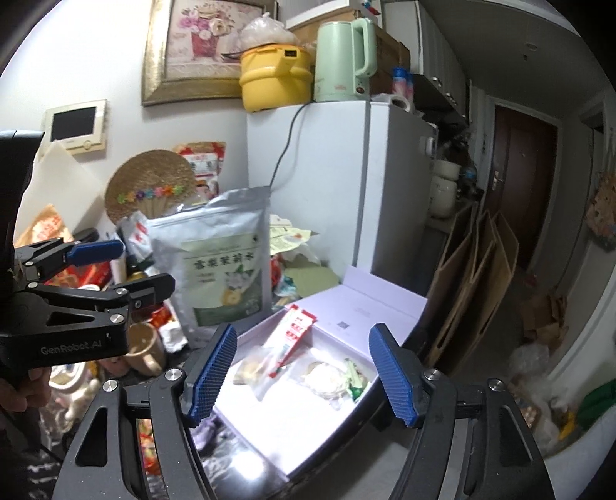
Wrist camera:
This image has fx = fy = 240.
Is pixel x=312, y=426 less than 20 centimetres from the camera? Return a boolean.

False

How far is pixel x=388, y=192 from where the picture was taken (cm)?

49.2 centimetres.

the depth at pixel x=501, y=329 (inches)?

51.9 inches.

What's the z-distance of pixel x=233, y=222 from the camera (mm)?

344 millimetres.

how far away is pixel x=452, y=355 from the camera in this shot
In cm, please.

64.5 centimetres.

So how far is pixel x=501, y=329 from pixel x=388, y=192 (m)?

1.723 metres.

